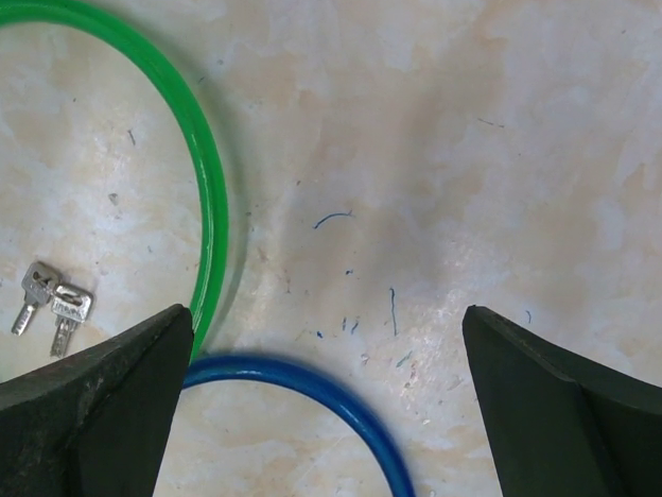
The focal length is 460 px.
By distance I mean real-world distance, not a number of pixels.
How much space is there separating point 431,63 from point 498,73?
31 millimetres

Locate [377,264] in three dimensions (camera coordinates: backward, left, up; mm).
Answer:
(-224, -23, -8)

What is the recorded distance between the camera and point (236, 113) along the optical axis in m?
0.218

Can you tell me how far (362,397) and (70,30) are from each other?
228 mm

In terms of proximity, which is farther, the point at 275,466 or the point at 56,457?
the point at 275,466

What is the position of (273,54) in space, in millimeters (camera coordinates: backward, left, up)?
(-212, 27, 89)

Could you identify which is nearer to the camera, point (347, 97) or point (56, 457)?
point (56, 457)

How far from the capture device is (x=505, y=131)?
0.210 m

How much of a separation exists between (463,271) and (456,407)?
2.80 inches

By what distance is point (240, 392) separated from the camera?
0.789 ft

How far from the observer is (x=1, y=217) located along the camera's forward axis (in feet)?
0.772

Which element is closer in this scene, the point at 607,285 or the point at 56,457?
the point at 56,457

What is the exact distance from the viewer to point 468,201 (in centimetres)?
21.6

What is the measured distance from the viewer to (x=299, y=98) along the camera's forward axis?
0.704ft

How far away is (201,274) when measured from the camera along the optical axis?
0.209 m

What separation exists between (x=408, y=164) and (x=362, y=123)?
0.029 meters

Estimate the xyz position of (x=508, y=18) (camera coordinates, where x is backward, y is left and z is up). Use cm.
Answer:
(-20.2, -8.0, 10.3)

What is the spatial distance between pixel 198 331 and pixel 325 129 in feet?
0.367

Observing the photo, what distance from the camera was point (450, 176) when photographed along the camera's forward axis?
0.215m

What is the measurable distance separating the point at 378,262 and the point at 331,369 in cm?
6.0

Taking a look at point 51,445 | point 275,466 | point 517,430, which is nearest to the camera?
point 51,445

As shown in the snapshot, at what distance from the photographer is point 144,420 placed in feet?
0.363

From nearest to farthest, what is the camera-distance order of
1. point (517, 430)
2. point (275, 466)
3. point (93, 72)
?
point (517, 430), point (93, 72), point (275, 466)
